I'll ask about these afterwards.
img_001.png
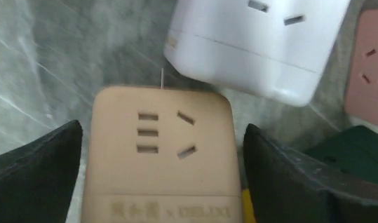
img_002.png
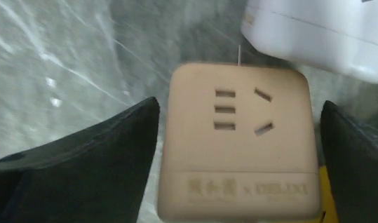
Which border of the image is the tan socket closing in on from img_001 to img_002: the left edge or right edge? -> right edge
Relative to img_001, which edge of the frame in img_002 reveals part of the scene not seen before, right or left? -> left
